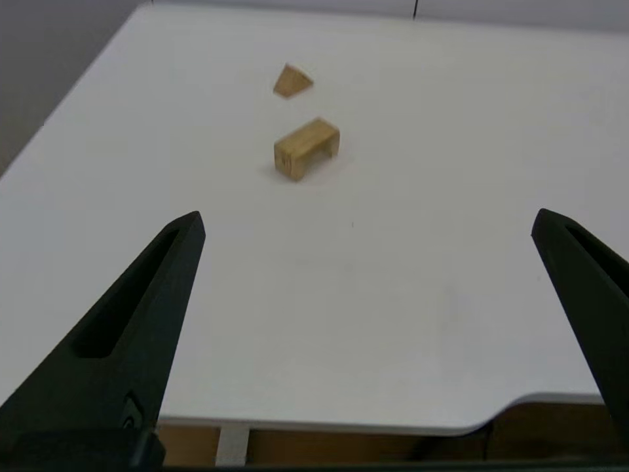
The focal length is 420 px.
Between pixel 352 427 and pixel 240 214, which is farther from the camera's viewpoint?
pixel 240 214

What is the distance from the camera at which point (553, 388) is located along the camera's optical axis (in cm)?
27.4

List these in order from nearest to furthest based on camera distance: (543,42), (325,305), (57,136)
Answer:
(325,305) < (57,136) < (543,42)

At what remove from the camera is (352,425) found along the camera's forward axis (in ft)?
0.86

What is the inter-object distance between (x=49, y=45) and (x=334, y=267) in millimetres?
695

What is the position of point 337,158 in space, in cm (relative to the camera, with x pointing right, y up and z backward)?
(2.4, 7.7, -42.2)

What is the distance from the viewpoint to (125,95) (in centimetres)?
48.7

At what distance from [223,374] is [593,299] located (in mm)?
241

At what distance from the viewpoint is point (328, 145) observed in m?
0.41

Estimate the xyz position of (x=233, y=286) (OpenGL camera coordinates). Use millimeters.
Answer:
(-61, -39, -326)

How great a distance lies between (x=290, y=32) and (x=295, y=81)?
0.14 m

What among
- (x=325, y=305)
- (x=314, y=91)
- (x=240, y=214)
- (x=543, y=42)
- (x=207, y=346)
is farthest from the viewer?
(x=543, y=42)

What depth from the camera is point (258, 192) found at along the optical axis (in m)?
0.39

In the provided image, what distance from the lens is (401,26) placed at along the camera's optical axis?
0.61 meters

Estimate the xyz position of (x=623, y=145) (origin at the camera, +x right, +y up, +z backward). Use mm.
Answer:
(343, 101, -444)

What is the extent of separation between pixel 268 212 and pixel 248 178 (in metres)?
0.05

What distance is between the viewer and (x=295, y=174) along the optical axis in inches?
15.55

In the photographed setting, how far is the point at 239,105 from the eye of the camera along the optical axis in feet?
1.57

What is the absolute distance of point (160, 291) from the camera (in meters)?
0.09

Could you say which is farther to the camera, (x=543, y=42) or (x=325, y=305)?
(x=543, y=42)

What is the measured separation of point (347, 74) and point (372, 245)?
0.882ft

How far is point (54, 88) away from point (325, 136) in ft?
2.13

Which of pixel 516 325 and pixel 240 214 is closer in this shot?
pixel 516 325
